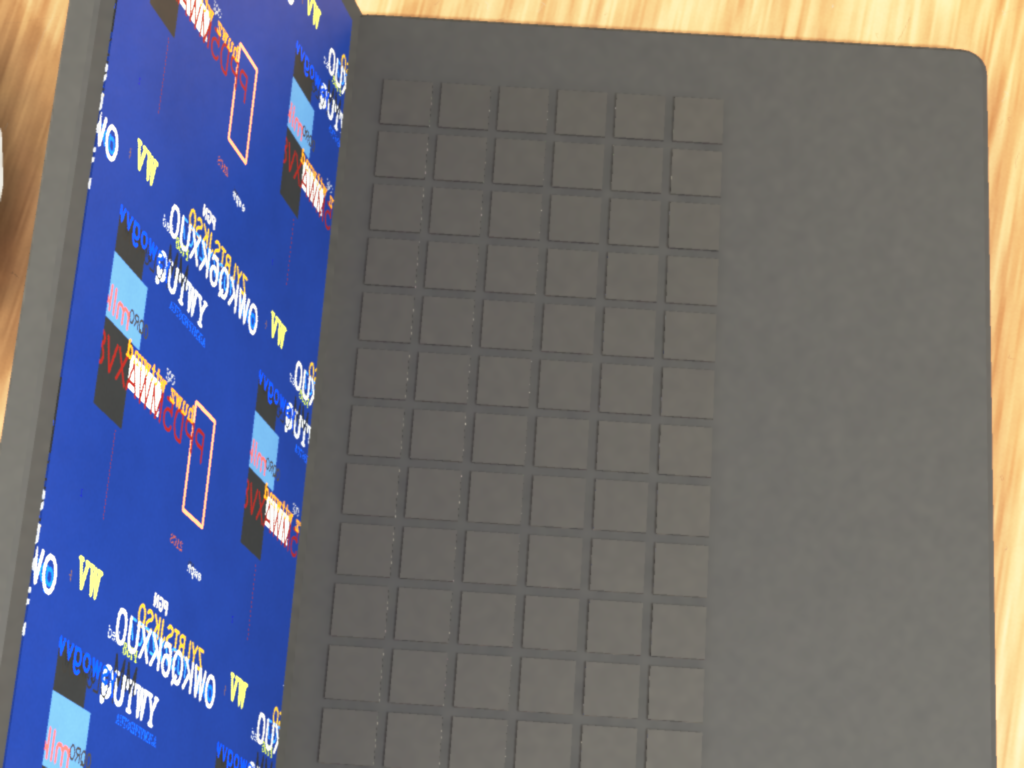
distance from camera to the laptop near 499,399: 0.693 meters
sensor-to-spot at pixel 859,202 distance: 0.719 meters
Euclidean distance the spot at pixel 173,451 to the laptop near 499,399: 0.148 meters
the spot at pixel 152,97 camera depth: 0.560 meters
